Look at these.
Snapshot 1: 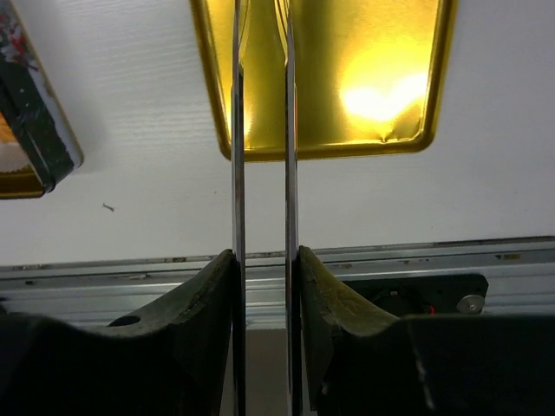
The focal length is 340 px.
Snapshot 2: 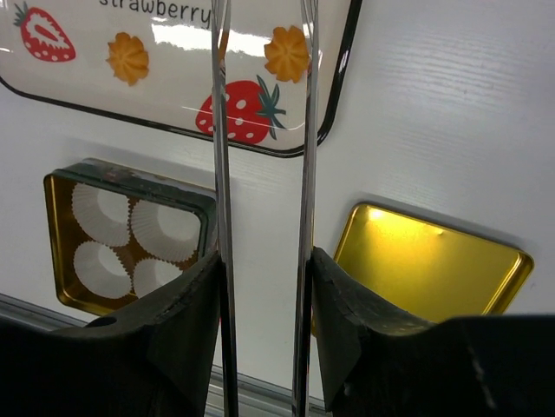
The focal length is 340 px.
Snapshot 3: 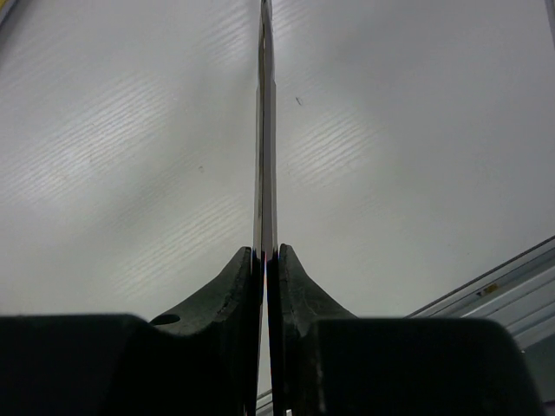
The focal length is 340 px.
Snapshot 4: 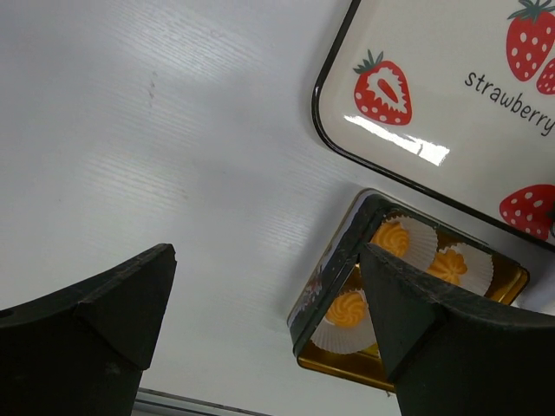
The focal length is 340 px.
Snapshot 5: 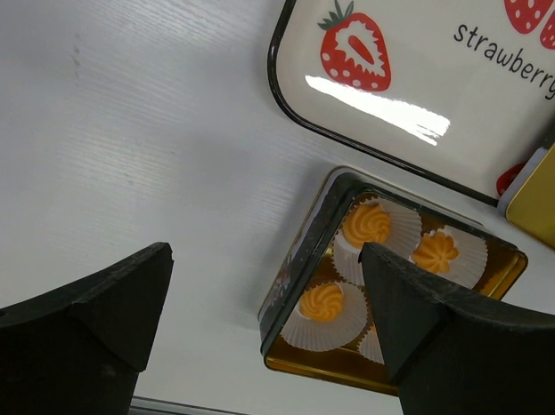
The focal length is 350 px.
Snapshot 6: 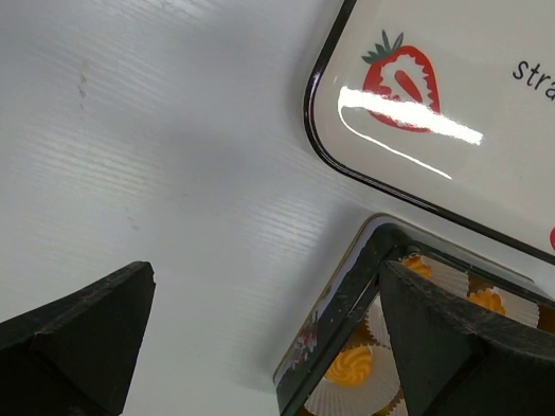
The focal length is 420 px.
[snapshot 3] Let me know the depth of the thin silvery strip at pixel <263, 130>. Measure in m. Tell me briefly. Its depth is about 0.260m.
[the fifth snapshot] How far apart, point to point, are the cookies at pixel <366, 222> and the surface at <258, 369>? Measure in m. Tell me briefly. They're about 0.191m apart.
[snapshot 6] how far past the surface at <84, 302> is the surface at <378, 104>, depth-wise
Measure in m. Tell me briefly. by 0.155m
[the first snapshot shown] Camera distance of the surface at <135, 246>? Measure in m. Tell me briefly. It's roughly 0.376m from the lens.
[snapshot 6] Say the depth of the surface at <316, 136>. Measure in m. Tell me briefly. Close to 0.243m.
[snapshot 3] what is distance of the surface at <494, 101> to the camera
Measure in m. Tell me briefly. About 0.274m.
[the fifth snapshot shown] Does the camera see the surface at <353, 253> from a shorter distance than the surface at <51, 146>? no
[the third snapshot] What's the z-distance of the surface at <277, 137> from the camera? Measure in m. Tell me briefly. The surface at <277, 137> sits about 0.264m away.
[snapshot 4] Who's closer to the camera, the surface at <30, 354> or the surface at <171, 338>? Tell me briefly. Closer: the surface at <30, 354>
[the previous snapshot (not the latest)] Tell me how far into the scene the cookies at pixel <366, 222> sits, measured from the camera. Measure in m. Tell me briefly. Roughly 0.286m.
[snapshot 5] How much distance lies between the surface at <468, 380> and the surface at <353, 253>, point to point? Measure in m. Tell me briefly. That's roughly 0.231m.
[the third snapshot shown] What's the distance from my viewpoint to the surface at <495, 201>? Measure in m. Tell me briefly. Maybe 0.310m.
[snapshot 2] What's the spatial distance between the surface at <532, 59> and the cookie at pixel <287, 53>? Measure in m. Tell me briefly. Looks like 0.190m.
